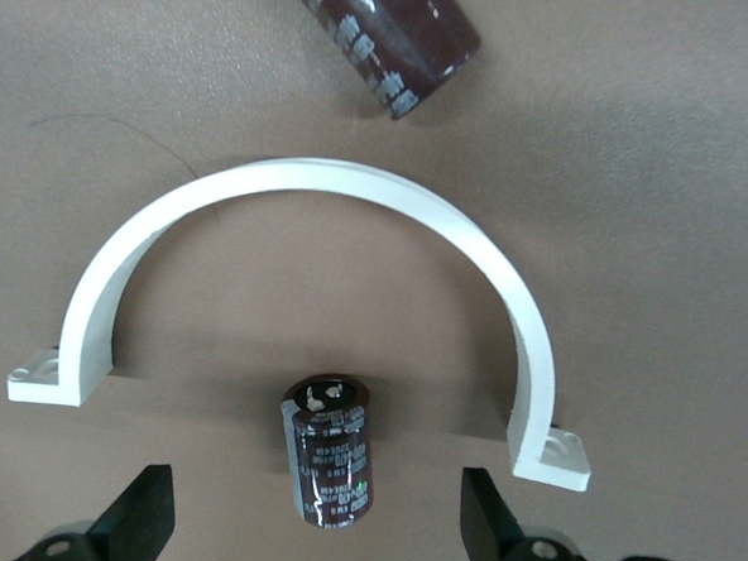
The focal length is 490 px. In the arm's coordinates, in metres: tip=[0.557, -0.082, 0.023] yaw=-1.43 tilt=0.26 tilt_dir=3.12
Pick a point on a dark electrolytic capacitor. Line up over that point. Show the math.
Dark electrolytic capacitor: pixel (330, 461)
Spot straight below the gripper: (317, 490)
Gap right in the picture ≈ 0.006 m
Gap up in the picture ≈ 0.012 m
Picture right, in the arm's axes = (cos(yaw), sin(yaw)) = (cos(-1.43), sin(-1.43)) = (0.140, -0.990)
Picture up, in the arm's axes = (-sin(yaw), cos(yaw)) = (0.990, 0.140)
Move = gap right · picture right + gap up · picture up = 0.006 · (0.140, -0.990) + 0.012 · (0.990, 0.140) = (0.013, -0.004) m
New position = tip + move = (0.557, -0.082) + (0.013, -0.004) = (0.570, -0.086) m
Length of the move = √(0.013² + (-0.004)²) = 0.014 m
Already lined up (within 0.02 m)? 0.014 < 0.02, so yes
